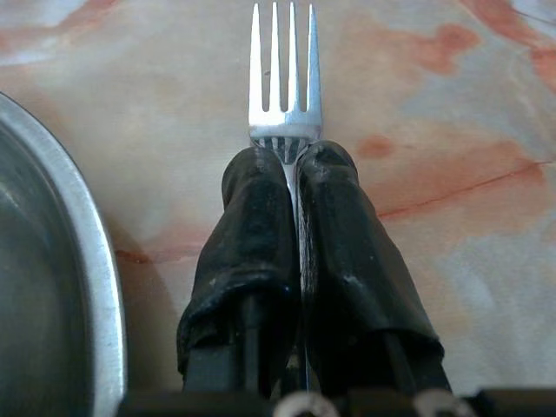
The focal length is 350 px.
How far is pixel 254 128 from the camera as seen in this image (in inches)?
4.86

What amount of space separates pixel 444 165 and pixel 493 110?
0.134 ft

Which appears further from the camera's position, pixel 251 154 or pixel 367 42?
pixel 367 42

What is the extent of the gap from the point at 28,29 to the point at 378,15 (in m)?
0.16

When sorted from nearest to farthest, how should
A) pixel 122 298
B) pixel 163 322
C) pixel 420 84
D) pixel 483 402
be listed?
pixel 483 402 < pixel 122 298 < pixel 163 322 < pixel 420 84

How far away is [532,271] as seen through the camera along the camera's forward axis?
0.350 ft

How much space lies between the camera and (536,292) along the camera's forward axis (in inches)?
4.07

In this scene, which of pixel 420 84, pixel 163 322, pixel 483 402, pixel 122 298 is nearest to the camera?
pixel 483 402

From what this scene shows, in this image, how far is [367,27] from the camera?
0.16 meters

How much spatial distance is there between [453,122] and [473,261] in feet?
0.19

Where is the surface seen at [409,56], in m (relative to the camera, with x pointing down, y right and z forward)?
(-0.067, 0.060, 0.155)

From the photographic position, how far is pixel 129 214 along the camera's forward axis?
4.18 inches

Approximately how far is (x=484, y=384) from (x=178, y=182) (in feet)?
0.34

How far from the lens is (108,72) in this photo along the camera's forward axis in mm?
139

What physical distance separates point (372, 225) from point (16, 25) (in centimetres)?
17.3

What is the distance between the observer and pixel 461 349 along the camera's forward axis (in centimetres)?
9.5

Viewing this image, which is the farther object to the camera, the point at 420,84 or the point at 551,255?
the point at 420,84

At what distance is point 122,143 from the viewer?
12.0cm

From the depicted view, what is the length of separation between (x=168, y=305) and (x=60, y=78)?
10.1 cm

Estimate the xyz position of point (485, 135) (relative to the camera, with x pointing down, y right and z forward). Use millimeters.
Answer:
(-28, 80, 133)

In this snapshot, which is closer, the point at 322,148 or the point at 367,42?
the point at 322,148

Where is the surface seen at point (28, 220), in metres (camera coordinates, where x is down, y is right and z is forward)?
(0.004, -0.072, 0.102)

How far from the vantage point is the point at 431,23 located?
170 mm
